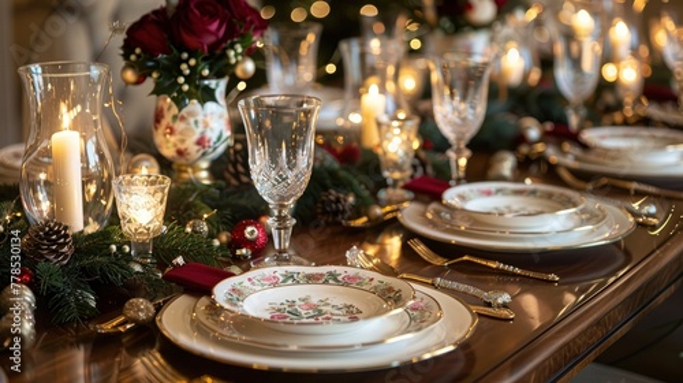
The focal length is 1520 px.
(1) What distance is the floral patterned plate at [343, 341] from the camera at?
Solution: 141.7 cm
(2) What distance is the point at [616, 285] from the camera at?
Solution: 167.9 cm
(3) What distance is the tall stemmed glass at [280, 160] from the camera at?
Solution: 166.9 cm
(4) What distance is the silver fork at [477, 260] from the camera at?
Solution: 173.6 cm
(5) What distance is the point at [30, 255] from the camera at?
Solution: 157.1 cm
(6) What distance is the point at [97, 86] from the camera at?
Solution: 167.6 cm
